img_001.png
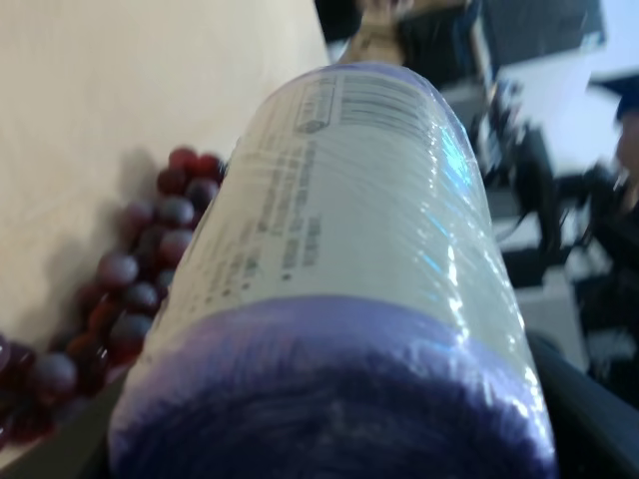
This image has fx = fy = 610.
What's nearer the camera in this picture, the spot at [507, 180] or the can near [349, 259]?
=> The can near [349, 259].
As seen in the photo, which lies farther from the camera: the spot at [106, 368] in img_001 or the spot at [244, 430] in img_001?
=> The spot at [106, 368] in img_001.
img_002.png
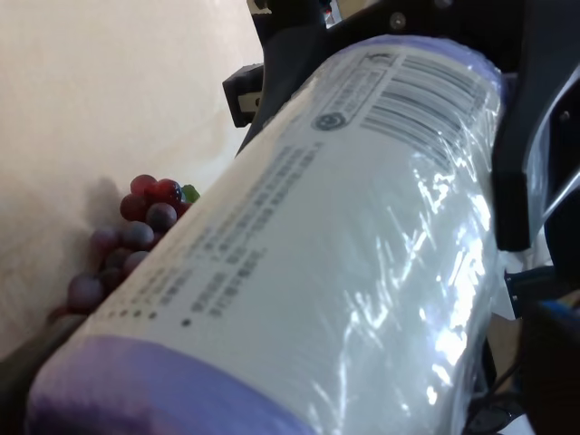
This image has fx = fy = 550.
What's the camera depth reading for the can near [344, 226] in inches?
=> 3.5 inches.
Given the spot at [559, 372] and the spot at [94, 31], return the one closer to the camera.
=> The spot at [559, 372].
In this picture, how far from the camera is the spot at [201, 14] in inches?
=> 22.9 inches.
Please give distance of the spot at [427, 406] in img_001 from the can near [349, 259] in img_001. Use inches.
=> 0.8 inches.
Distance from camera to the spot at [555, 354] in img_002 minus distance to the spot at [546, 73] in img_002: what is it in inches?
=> -1.6 inches.
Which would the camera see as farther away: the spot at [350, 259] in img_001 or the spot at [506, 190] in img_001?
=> The spot at [506, 190] in img_001.
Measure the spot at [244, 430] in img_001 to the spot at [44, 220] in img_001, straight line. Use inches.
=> 9.5 inches.
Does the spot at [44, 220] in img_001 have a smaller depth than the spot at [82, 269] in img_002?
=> Yes.
